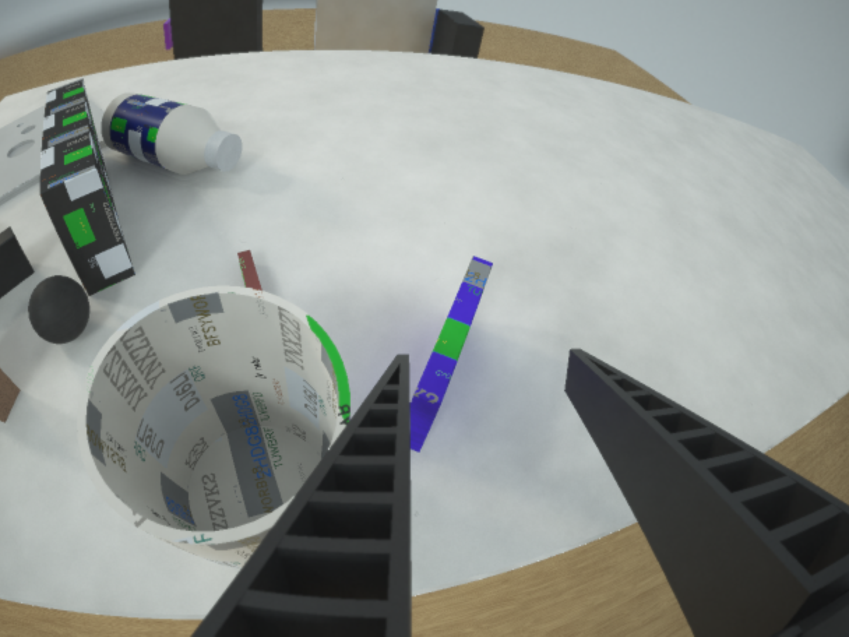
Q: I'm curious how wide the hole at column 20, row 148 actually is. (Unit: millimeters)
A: 36
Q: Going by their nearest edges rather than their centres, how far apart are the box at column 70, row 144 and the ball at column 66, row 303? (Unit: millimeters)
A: 7
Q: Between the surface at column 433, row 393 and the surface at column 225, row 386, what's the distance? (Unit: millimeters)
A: 85
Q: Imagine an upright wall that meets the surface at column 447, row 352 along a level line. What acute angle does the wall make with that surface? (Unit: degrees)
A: 90
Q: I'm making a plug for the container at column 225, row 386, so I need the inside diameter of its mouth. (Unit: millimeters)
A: 72
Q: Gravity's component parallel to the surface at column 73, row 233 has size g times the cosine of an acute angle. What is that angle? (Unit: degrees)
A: 0
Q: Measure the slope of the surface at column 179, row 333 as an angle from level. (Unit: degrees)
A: 90
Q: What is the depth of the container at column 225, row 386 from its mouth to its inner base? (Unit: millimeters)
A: 92
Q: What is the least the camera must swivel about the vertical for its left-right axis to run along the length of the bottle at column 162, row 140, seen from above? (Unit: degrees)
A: 22
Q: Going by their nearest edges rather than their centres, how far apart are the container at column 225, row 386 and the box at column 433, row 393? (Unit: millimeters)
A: 31
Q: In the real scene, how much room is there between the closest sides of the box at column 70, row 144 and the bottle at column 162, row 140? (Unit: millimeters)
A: 5
